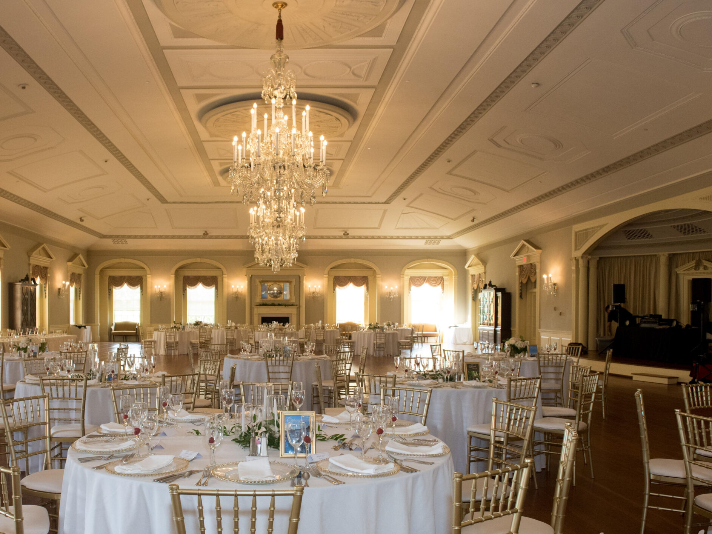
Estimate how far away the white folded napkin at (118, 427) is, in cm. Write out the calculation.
Opposite edges: (99, 427), (133, 429)
Actual span ≈ 19.1 cm
Apparent span = √((133 − 99)² + (429 − 427)²) = 34 px
Focal length ≈ 600 px
Depth = focal length × actual span ÷ apparent span = 600 × 19.1 ÷ 34 = 337.1 cm
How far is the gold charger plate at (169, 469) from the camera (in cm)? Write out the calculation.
Opposite edges: (106, 470), (189, 464)
Actual span ≈ 36.4 cm
Apparent span = √((189 − 106)² + (470 − 464)²) = 83 px
Depth = focal length × actual span ÷ apparent span = 600 × 36.4 ÷ 83 = 263.1 cm
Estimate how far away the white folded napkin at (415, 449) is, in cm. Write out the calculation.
Opposite edges: (384, 447), (444, 448)
Actual span ≈ 28.5 cm
Apparent span = √((444 − 384)² + (448 − 447)²) = 60 px
Depth = focal length × actual span ÷ apparent span = 600 × 28.5 ÷ 60 = 285.0 cm
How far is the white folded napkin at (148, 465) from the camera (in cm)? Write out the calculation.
Opposite edges: (117, 472), (173, 456)
Actual span ≈ 25.3 cm
Apparent span = √((173 − 117)² + (472 − 456)²) = 58 px
Depth = focal length × actual span ÷ apparent span = 600 × 25.3 ÷ 58 = 261.7 cm
